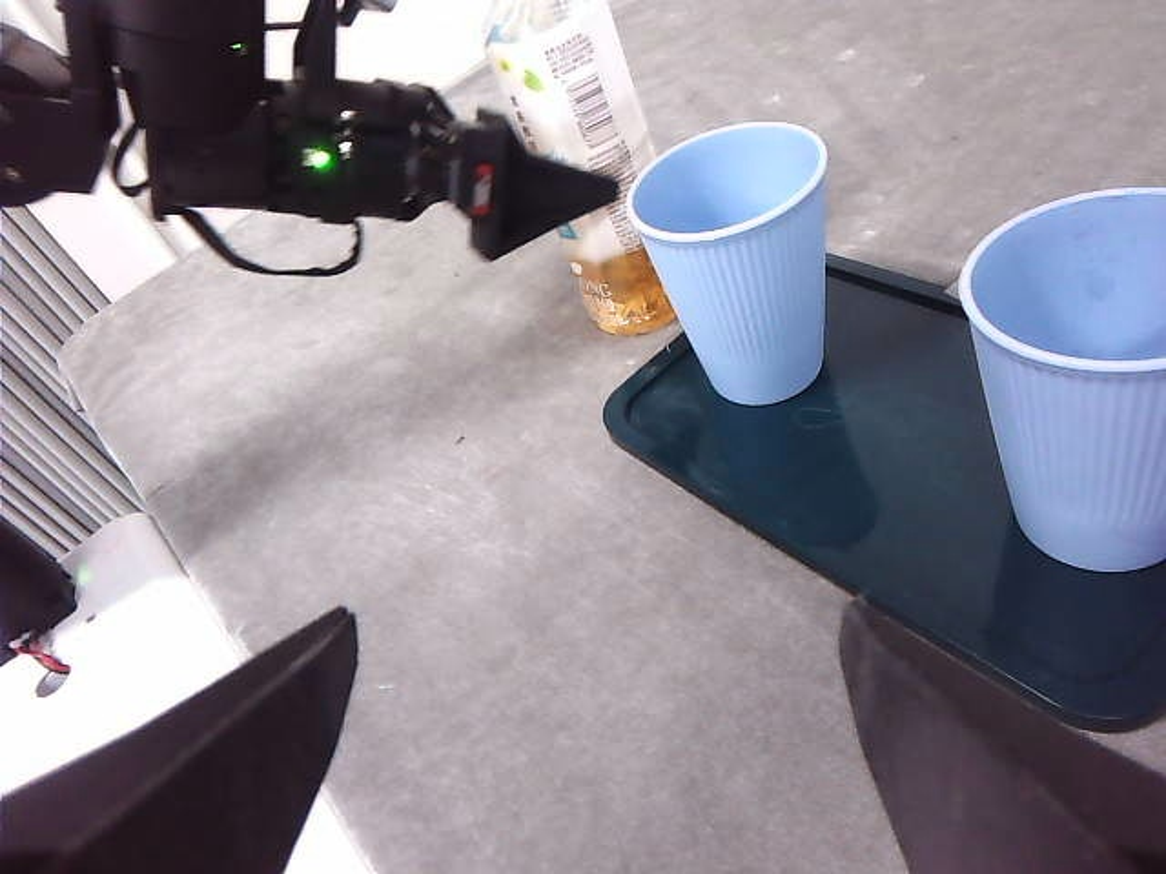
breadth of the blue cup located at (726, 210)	7.1 cm
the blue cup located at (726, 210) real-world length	12.2 cm
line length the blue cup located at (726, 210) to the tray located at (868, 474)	13.6 cm
